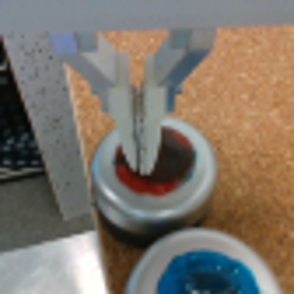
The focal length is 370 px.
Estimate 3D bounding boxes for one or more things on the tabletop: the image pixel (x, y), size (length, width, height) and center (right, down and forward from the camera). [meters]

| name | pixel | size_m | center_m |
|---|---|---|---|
| silver metal container | [145, 218] | [0.066, 0.057, 0.039] | [0.004, 0.023, 0.204] |

